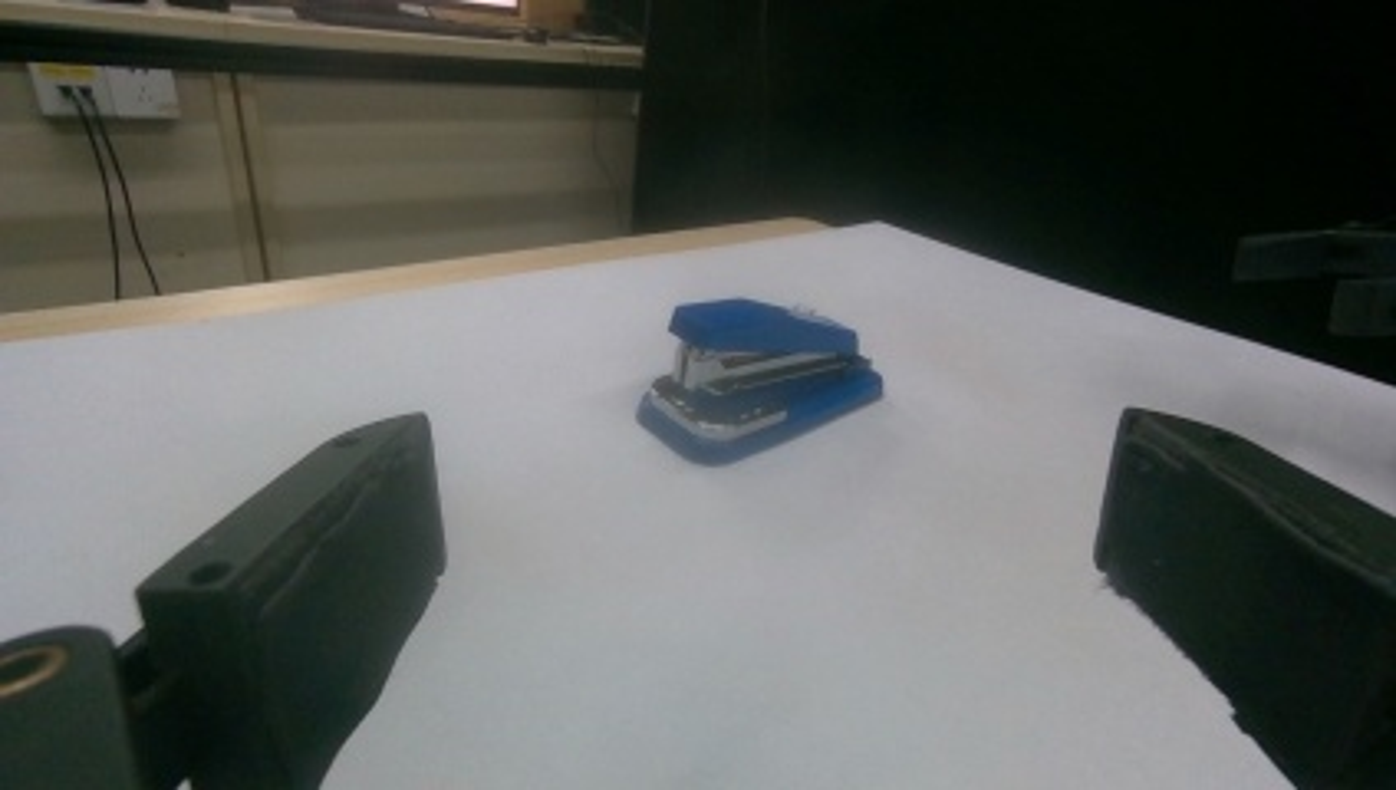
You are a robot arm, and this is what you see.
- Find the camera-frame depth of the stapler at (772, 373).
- 33.4 centimetres
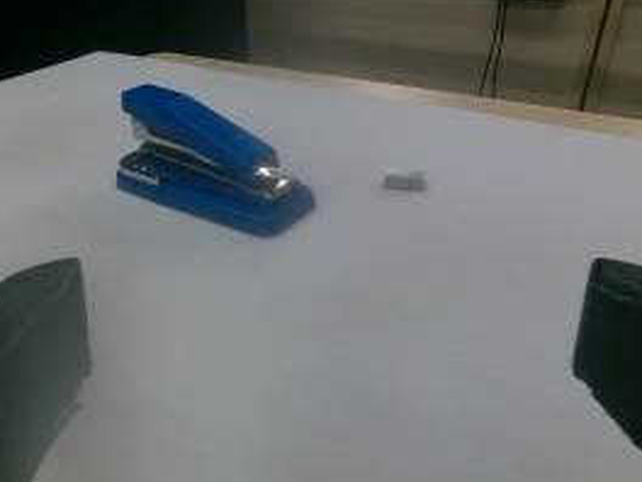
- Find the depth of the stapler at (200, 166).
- 31.6 centimetres
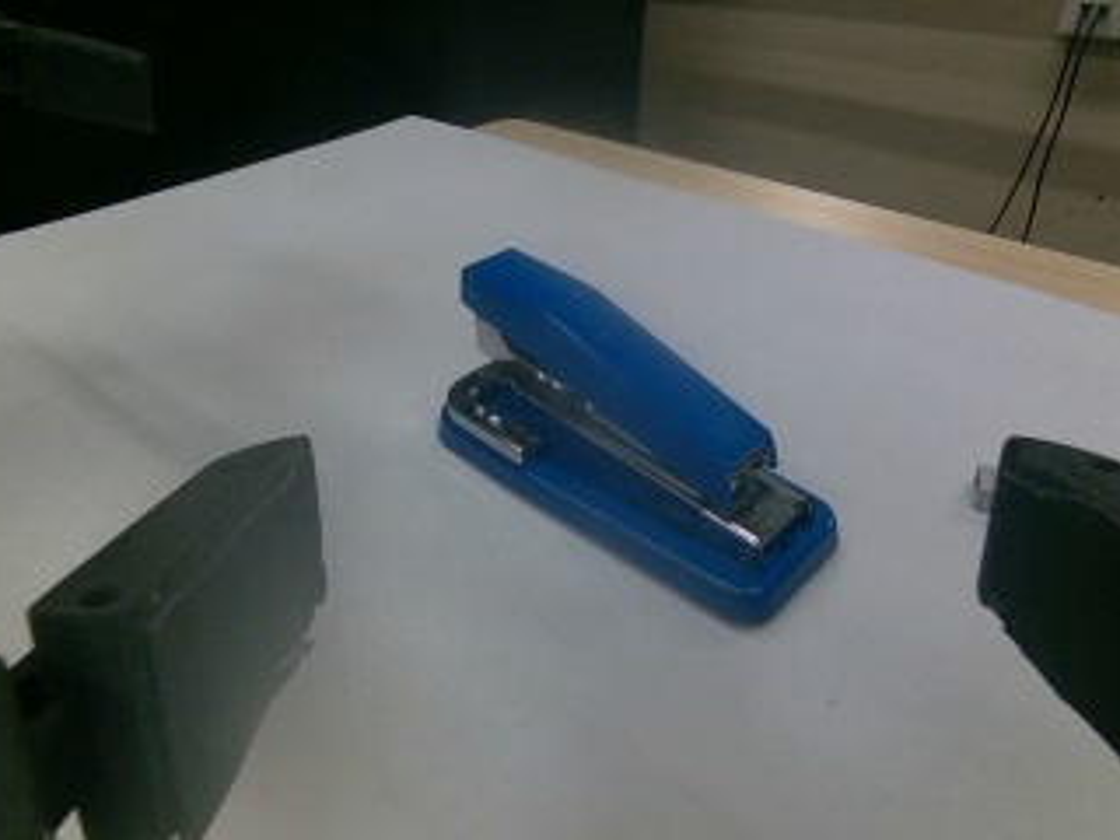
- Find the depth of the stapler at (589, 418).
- 23.2 centimetres
